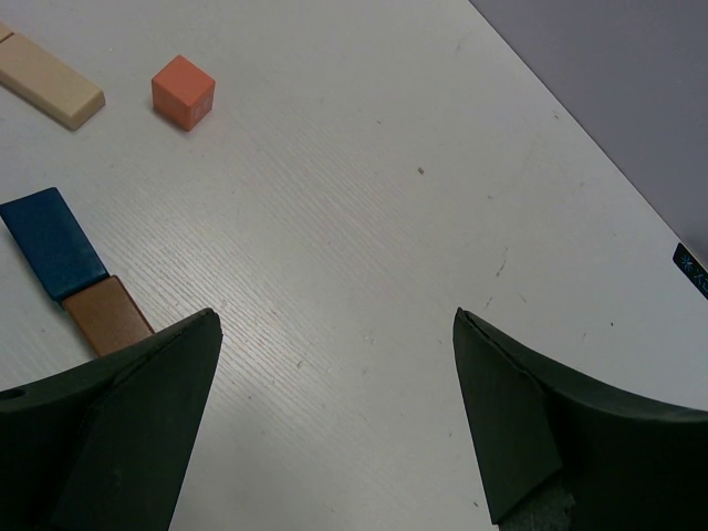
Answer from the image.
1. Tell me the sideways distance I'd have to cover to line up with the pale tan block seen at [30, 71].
My estimate is 194 millimeters left.
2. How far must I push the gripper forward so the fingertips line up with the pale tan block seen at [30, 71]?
Close to 180 millimeters.
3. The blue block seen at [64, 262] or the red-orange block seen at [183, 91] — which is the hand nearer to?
The blue block is the closer one.
